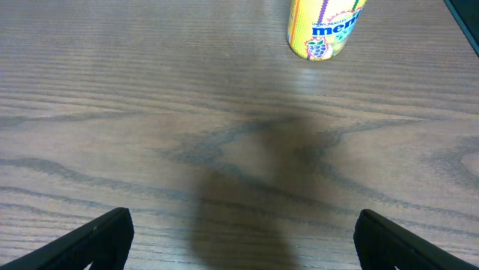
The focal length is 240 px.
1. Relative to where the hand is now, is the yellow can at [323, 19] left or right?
right
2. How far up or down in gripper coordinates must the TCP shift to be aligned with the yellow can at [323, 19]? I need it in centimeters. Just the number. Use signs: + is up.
7.0
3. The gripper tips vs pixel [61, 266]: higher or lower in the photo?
higher
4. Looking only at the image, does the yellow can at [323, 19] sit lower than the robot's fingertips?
no
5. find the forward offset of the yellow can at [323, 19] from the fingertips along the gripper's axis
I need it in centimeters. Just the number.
13.6
